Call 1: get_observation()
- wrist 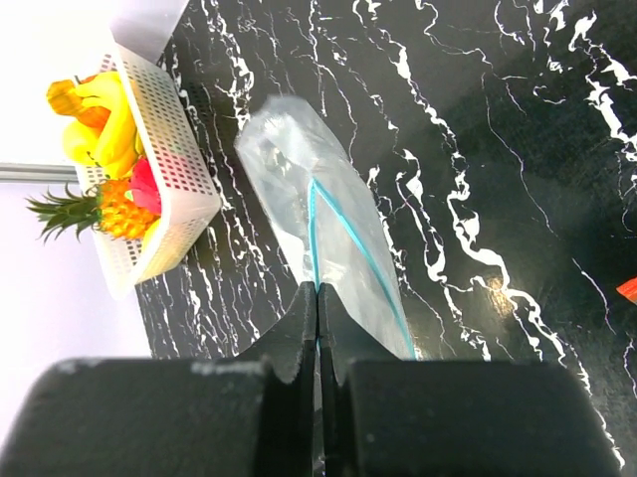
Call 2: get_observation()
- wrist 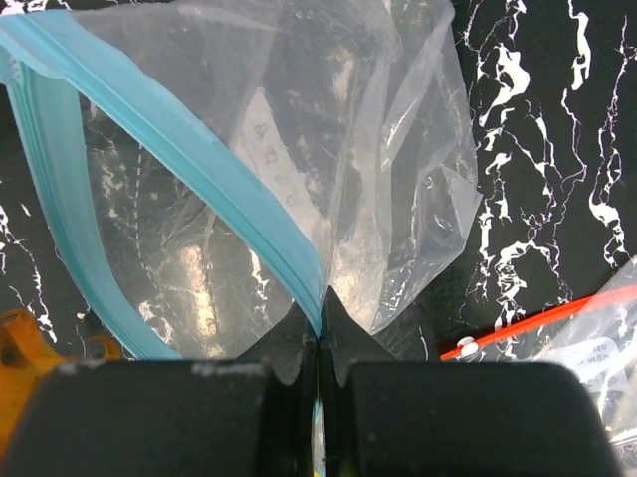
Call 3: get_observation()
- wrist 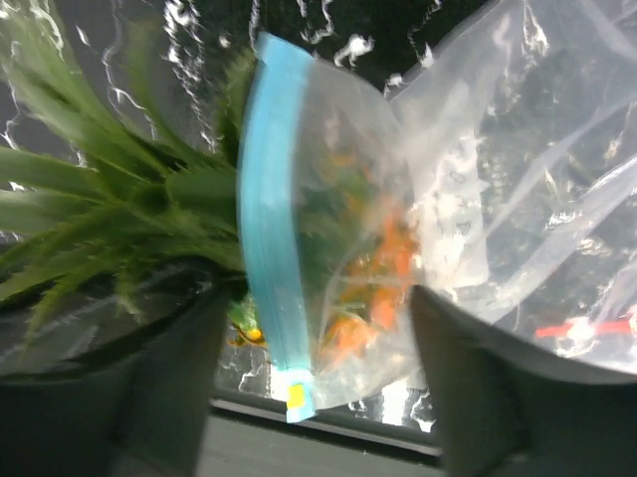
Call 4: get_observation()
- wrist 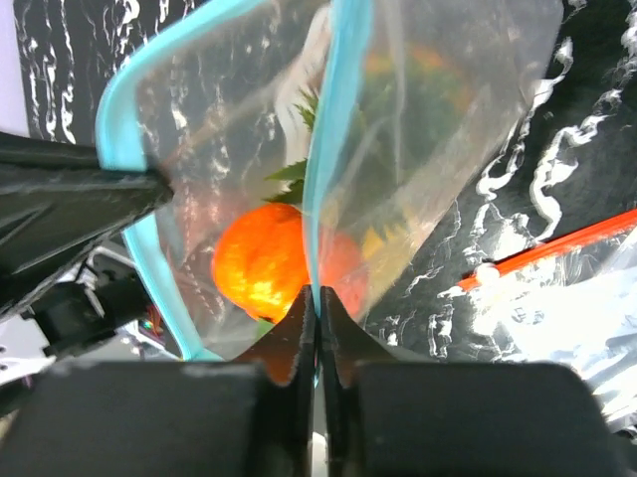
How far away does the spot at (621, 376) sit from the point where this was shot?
Approx. 12.2 inches
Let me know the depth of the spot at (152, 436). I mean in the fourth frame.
Approx. 1.2 inches
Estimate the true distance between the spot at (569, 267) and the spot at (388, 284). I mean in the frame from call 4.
Approx. 6.1 inches
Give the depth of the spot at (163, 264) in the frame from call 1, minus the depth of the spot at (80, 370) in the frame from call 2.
22.6 inches
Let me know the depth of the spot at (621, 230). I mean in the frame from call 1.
Approx. 9.7 inches
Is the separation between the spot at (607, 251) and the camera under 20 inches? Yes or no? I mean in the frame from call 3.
Yes
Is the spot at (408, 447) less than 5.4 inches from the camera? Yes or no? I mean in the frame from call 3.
No
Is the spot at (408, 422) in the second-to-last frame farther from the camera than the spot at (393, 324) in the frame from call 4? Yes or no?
No
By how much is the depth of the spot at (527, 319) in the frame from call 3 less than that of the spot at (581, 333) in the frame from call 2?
3.2 inches
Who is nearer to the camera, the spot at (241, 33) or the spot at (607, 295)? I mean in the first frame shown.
The spot at (607, 295)
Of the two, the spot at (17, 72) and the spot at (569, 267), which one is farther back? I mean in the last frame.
The spot at (17, 72)
